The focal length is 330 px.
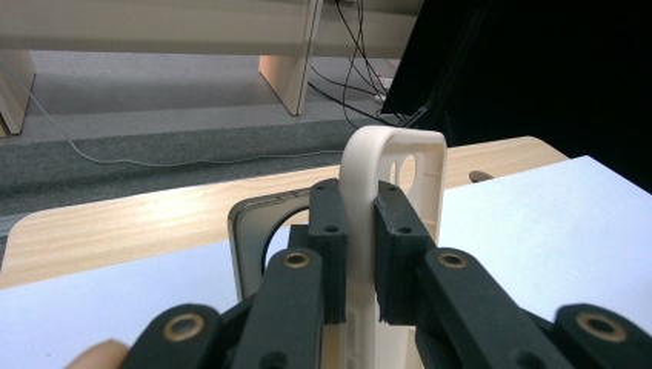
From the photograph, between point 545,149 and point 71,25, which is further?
point 71,25

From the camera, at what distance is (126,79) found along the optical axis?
176.5cm

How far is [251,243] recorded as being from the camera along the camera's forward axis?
5.73 inches

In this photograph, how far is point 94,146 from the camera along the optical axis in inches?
52.58

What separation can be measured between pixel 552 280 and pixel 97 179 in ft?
4.550

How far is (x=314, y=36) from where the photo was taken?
152.4 centimetres

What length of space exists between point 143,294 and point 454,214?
1.058ft

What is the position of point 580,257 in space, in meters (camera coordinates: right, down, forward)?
(0.290, 0.083, 0.376)

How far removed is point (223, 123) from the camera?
1629 mm

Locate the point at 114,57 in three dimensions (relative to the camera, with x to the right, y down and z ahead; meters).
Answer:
(-1.221, -0.735, 1.913)

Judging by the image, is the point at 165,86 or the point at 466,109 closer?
the point at 466,109

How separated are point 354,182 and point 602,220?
0.498 m

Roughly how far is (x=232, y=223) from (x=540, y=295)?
32.1cm

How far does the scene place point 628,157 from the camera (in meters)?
0.933

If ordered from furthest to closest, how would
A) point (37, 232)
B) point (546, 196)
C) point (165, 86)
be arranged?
1. point (165, 86)
2. point (546, 196)
3. point (37, 232)

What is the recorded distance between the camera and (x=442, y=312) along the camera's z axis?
6.0 cm

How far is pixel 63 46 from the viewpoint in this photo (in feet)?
3.940
